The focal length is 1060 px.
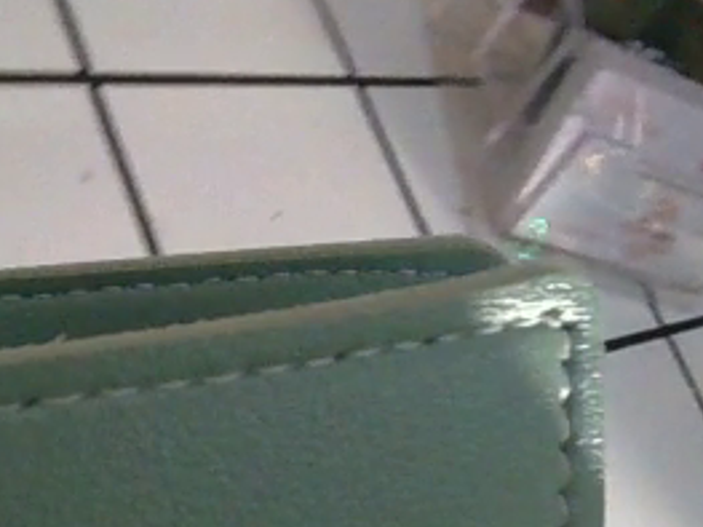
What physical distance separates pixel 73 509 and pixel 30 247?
18.2cm

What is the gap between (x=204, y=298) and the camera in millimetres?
90

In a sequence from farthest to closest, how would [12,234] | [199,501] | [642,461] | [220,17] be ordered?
[642,461], [220,17], [12,234], [199,501]

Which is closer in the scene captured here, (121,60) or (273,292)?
(273,292)

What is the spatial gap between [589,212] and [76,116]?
168 mm

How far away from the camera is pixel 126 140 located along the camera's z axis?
0.264 meters

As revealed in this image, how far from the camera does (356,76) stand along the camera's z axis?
1.116 feet

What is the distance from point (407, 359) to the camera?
2.64 inches

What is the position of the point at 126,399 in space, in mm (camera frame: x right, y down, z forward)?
(-13, 8, 60)

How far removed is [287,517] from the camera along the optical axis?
64 millimetres

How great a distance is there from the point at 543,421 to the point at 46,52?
21.8cm

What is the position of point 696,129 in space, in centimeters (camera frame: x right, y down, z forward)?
(10.5, -4.1, 35.7)

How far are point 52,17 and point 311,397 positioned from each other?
227mm

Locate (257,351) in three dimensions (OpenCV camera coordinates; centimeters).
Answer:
(-0.6, 0.5, 6.3)

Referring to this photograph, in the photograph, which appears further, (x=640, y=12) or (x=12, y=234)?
(x=640, y=12)

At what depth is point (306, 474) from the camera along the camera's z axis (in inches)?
2.52

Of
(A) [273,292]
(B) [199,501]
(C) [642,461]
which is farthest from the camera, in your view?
(C) [642,461]

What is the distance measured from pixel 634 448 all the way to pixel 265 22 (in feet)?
0.568

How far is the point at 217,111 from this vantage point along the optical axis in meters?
0.291

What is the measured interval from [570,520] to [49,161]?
0.642ft

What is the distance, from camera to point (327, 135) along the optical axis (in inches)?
12.51

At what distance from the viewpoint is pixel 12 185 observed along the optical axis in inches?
9.24

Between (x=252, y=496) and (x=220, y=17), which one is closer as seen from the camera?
(x=252, y=496)
